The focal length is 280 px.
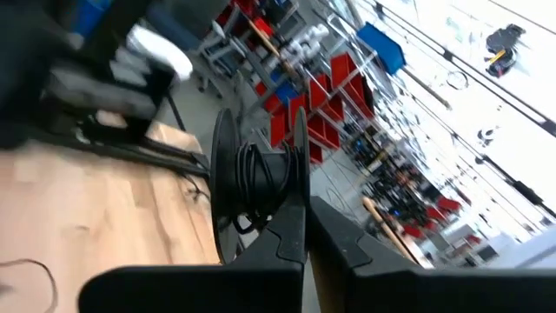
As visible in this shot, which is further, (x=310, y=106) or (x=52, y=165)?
(x=310, y=106)

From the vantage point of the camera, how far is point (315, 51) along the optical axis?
339.8 centimetres

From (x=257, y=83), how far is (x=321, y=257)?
393.4cm

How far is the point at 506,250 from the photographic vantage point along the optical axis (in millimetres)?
3037

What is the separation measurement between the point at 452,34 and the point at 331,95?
2095mm

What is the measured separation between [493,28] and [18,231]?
461.9cm

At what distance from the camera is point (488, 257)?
3143 millimetres

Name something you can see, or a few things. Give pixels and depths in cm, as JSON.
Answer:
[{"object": "spool", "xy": [256, 177], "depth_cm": 11.9}]

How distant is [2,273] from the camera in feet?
1.08

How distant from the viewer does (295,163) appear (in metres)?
0.12

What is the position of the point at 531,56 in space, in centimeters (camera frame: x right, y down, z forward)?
(293.5, -118.9, 324.3)

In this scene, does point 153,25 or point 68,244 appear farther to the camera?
point 153,25

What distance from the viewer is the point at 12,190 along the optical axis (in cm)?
39.4

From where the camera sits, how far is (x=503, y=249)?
3074 mm

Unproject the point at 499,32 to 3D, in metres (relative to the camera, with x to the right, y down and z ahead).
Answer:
(2.701, -1.537, 3.403)

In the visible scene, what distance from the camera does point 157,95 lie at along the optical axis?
176 millimetres

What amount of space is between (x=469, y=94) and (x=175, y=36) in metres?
3.64

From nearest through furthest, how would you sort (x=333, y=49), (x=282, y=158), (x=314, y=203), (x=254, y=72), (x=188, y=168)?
1. (x=314, y=203)
2. (x=282, y=158)
3. (x=188, y=168)
4. (x=333, y=49)
5. (x=254, y=72)
